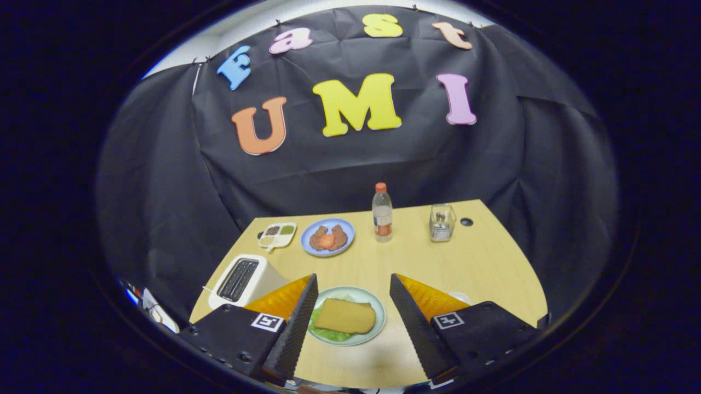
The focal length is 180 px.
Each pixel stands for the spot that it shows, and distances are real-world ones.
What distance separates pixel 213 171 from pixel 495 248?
136.3 cm

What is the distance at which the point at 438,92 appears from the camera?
56.5 centimetres

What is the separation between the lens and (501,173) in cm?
72.1

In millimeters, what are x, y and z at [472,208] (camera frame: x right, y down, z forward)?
(523, 41, 666)

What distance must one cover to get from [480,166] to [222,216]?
145.6 cm

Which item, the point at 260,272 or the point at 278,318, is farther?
the point at 260,272

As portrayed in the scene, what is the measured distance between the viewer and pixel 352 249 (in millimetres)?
583

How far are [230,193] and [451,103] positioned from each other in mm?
1262

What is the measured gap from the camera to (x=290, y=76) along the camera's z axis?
1.890 feet

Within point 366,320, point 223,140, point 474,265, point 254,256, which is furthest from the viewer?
point 223,140

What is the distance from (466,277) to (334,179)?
2.346 ft

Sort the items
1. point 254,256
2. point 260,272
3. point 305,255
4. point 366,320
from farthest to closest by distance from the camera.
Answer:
point 305,255
point 254,256
point 260,272
point 366,320

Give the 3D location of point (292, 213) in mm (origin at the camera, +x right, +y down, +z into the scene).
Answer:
(-346, 81, 916)

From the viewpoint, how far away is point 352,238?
60.2 centimetres

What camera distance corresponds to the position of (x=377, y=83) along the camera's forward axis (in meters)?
0.59

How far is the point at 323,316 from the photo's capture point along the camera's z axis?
254 millimetres

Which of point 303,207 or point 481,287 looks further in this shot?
point 303,207

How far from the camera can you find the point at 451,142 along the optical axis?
2.274ft

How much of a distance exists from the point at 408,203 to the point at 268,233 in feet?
2.27

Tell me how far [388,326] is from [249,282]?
1.093ft

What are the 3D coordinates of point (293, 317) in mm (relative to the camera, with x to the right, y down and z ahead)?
(-35, 76, 73)

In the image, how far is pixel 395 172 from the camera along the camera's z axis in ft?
2.62

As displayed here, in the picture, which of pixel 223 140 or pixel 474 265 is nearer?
pixel 474 265
